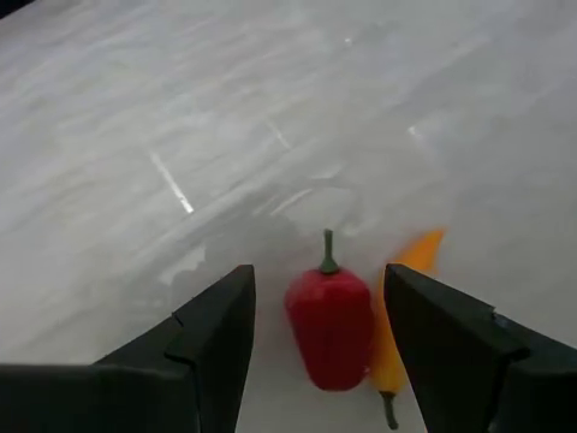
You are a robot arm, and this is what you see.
| wrist-cam TCP alignment to the small red pepper at (x=326, y=295) | 2 millimetres to the right and 1 millimetre down |
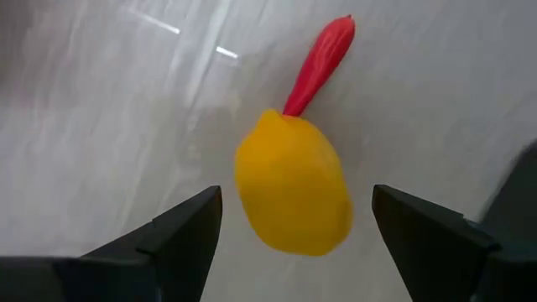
| wrist-cam TCP alignment to the small red chilli at (x=334, y=39) | 18 millimetres to the right and 62 millimetres up |
